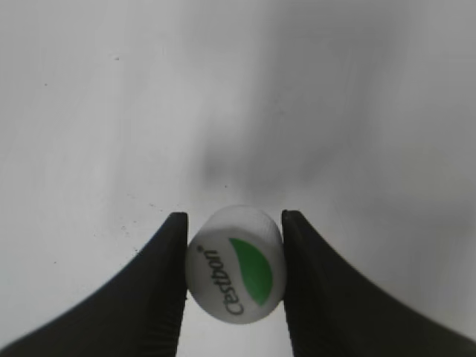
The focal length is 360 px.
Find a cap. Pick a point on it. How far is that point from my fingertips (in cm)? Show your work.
Where the fingertips would meet: at (236, 241), depth ≈ 12.1 cm
Cap: at (236, 263), depth ≈ 9.9 cm
Forward = object depth − fingertip depth = 9.9 − 12.1 = -2.2 cm
Right of the fingertips ≈ 0.0 cm
Down from the fingertips ≈ 0.1 cm
Straight-line distance = √(forward² + right² + down²) = √((-2.2)² + 0.0² + 0.1²) = 2.2 cm
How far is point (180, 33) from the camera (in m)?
0.132
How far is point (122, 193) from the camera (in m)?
0.147
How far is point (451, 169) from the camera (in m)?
0.135
